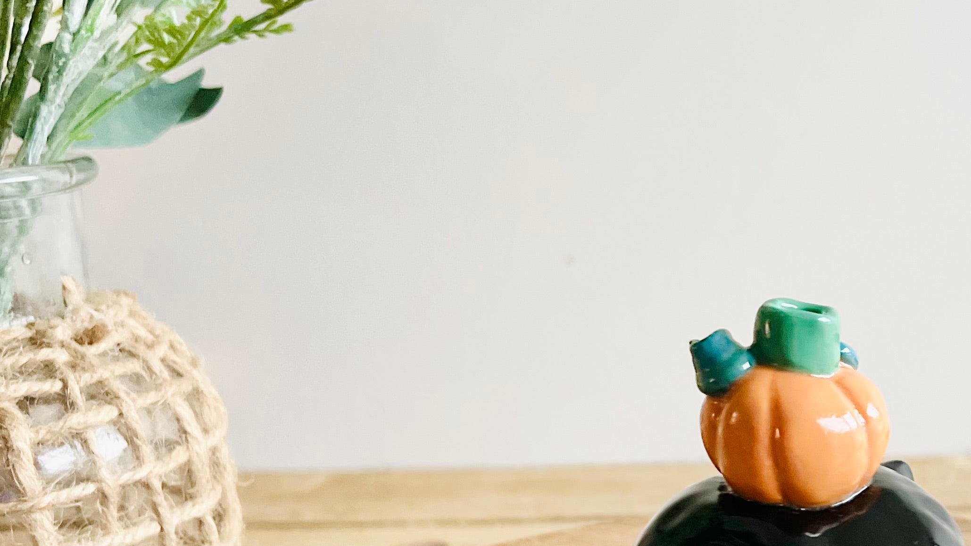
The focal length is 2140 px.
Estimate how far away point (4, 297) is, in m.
0.451
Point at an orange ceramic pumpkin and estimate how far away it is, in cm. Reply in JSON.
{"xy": [797, 434], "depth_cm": 42.2}
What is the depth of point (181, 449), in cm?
47.1
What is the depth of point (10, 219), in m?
0.444
